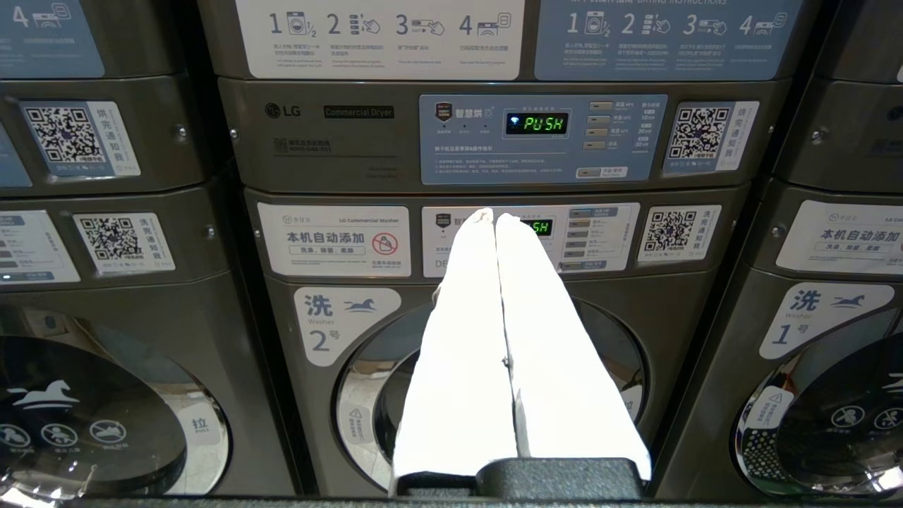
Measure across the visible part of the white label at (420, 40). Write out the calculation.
Physical size ≈ 28.3 cm
Edge pixels: (243, 40), (521, 40)
Apparent size = 521 − 243 = 278 px
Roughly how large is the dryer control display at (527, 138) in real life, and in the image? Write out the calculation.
Physical size ≈ 27.9 cm
Edge pixels: (420, 139), (657, 138)
Apparent size = √((657 − 420)² + (139 − 138)²) = 237 px
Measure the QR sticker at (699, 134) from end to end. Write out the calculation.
Physical size ≈ 6.1 cm
Edge pixels: (699, 107), (699, 158)
Apparent size = 158 − 107 = 51 px
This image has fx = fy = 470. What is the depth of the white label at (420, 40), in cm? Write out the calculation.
Distance from the camera = focal length × physical size ÷ apparent size = 470 × 28.3 ÷ 278 = 47.8 cm
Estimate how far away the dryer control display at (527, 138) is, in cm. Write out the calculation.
Distance from the camera = focal length × physical size ÷ apparent size = 470 × 27.9 ÷ 237 = 55.3 cm
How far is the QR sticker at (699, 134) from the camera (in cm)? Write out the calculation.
Distance from the camera = focal length × physical size ÷ apparent size = 470 × 6.1 ÷ 51 = 56.2 cm
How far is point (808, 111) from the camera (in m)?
0.57
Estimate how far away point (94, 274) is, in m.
0.61
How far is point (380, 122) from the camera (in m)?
0.52
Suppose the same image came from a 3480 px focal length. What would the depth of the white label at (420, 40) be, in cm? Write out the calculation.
Distance from the camera = focal length × physical size ÷ apparent size = 3480 × 28.3 ÷ 278 = 354.3 cm
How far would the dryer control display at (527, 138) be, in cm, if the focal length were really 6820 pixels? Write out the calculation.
Distance from the camera = focal length × physical size ÷ apparent size = 6820 × 27.9 ÷ 237 = 802.9 cm
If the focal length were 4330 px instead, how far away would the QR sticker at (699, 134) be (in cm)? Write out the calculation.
Distance from the camera = focal length × physical size ÷ apparent size = 4330 × 6.1 ÷ 51 = 517.9 cm
